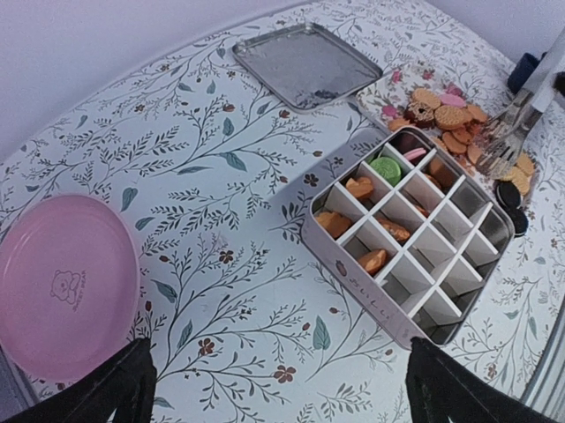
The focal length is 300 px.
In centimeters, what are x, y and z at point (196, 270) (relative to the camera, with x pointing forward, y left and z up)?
(28.3, 8.1, -6.1)

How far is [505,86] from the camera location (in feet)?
1.62

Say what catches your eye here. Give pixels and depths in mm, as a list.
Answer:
- divided tin [410, 233]: 284 mm
- shallow metal tray [306, 63]: 433 mm
- pink plate [66, 286]: 255 mm

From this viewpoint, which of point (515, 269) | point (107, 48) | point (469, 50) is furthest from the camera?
point (469, 50)

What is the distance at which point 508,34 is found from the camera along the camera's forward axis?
555 millimetres

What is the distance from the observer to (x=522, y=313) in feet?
0.91

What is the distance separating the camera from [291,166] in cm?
34.5

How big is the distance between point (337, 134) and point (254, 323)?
249 millimetres

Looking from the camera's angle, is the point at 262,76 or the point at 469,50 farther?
the point at 469,50

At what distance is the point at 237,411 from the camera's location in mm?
225

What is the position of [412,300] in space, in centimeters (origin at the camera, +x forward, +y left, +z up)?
(25.4, -12.4, -8.7)

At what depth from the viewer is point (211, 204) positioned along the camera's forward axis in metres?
0.32

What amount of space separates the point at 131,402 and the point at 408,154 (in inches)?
12.85

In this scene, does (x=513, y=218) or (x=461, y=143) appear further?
(x=461, y=143)

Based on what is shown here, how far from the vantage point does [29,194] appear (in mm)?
302

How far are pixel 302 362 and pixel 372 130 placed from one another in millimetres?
297

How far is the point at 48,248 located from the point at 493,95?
2.515 ft

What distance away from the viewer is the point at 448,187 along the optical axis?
32.3cm
